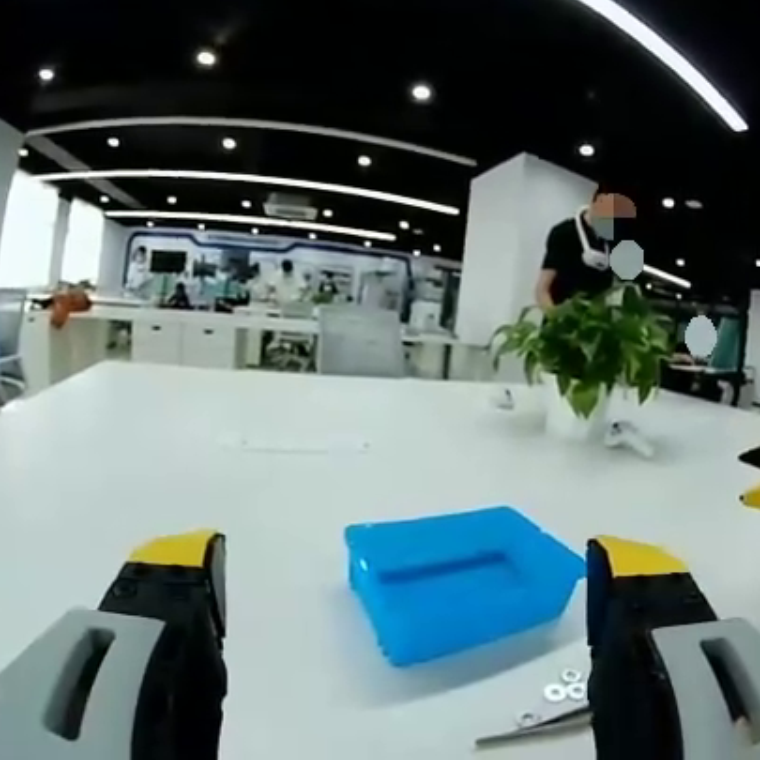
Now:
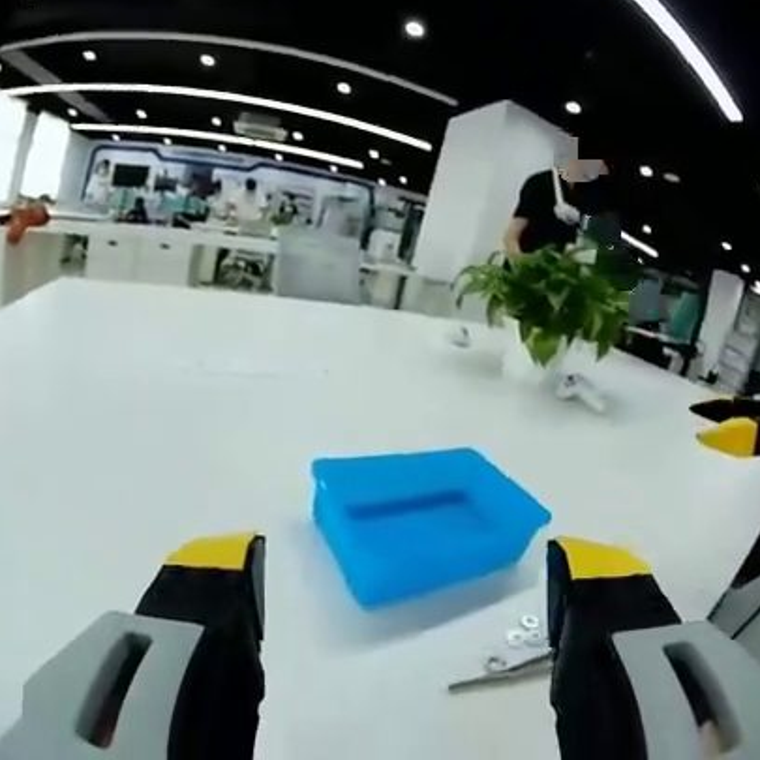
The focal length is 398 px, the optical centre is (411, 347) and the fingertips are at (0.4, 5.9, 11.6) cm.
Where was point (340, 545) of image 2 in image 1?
[374, 608]
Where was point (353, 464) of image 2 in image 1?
[387, 528]
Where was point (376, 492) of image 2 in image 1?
[411, 555]
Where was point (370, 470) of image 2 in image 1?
[404, 533]
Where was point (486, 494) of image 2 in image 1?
[526, 552]
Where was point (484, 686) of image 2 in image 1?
[516, 741]
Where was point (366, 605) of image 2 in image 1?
[400, 664]
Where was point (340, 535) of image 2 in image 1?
[374, 599]
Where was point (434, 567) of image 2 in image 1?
[465, 625]
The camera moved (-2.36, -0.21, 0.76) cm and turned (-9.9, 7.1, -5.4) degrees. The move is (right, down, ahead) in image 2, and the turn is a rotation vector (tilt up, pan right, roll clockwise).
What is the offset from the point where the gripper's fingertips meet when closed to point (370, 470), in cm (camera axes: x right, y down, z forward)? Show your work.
Match in image 1: (404, 533)
Lens distortion: small
Corrected for the turn = (404, 533) rotated by (9.9, -7.1, 5.4) degrees = (343, 453)
Disparity in x = 343 - 370 = -27 px
Pixels from centre = 343 - 411 = -68 px
Depth = (focal length * move right - pixels from centre * move ahead) / disparity = (398 * (-2.36) - (-68) * 0.76) / (-27) = (-939.28 - (-51.68)) / (-27) = -887.6 / (-27) = 32.9 cm
Right of the camera ≈ -3.5 cm
Down from the camera ≈ 10.5 cm
From the fingertips = (right, down, depth) - fingertips = (-3.5, 10.5, 32.9) - (0.4, 5.9, 11.6) = (-3.9, 4.6, 21.3) cm
Between the fingers? no
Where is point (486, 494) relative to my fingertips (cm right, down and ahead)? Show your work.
Match in image 1: (526, 552)
Lens distortion: too large to triangulate
Depth ≈ 35.4 cm
Right of the camera ≈ 7.1 cm
Down from the camera ≈ 13.9 cm
From the fingertips = (right, down, depth) - fingertips = (7.1, 13.9, 35.4) - (0.4, 5.9, 11.6) = (6.7, 8.0, 23.8) cm
Between the fingers? no
